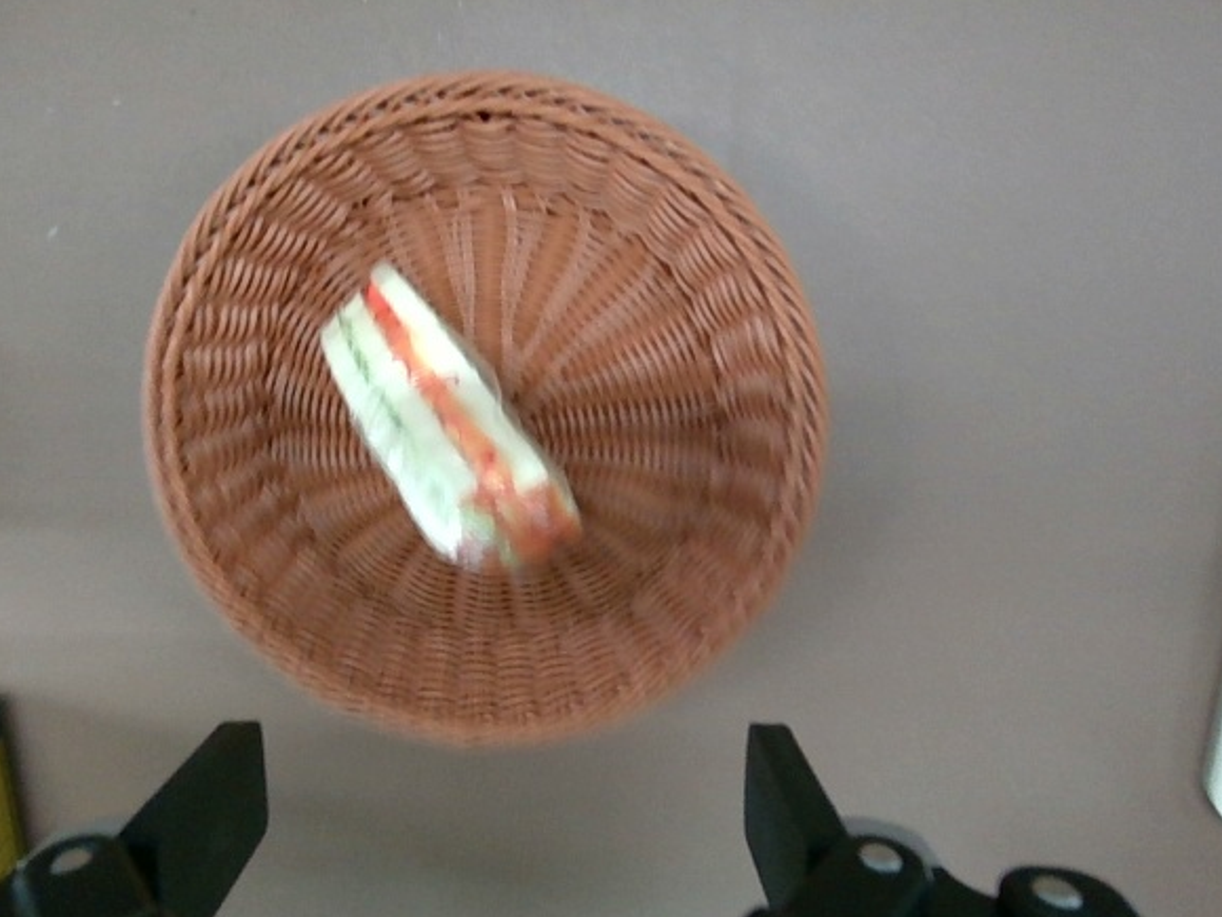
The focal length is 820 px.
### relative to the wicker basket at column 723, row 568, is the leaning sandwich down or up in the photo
up

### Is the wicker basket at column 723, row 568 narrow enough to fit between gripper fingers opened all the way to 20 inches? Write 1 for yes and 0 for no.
1

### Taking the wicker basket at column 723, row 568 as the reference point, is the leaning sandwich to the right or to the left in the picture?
left

